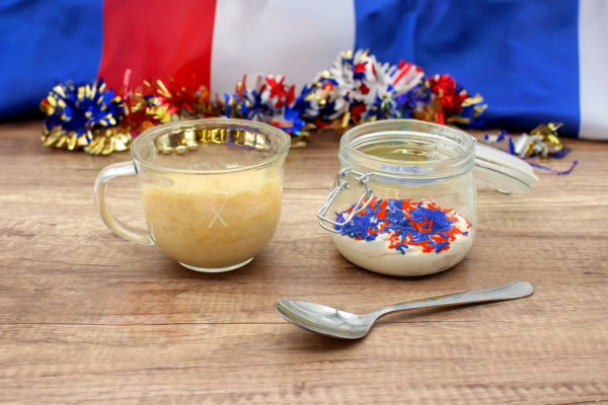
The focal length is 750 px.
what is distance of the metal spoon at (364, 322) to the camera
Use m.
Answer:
About 0.420 m
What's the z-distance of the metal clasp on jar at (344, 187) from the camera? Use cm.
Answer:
About 47.2 cm
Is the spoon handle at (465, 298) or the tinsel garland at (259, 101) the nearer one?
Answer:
The spoon handle
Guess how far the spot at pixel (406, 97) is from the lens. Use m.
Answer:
About 0.727 m
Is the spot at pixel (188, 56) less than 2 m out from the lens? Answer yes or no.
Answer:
Yes
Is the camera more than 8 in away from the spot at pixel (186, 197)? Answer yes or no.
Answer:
Yes
